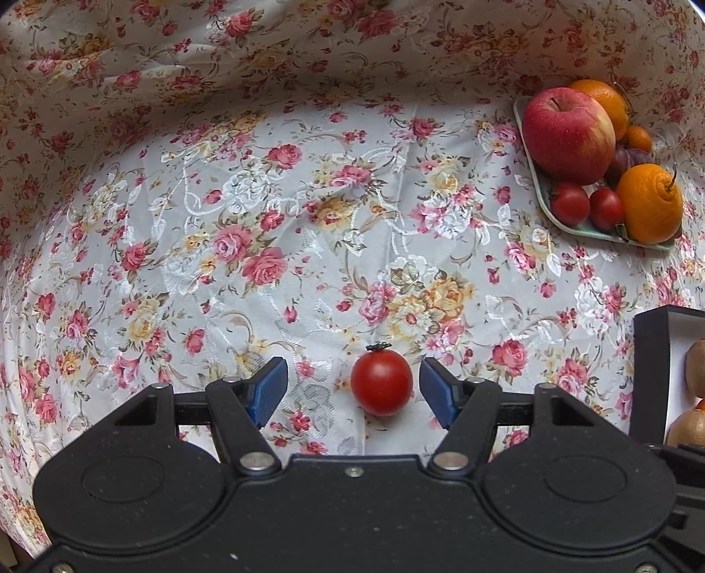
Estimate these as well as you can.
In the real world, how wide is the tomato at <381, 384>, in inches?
1.4 inches
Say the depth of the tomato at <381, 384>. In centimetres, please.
15.9 centimetres
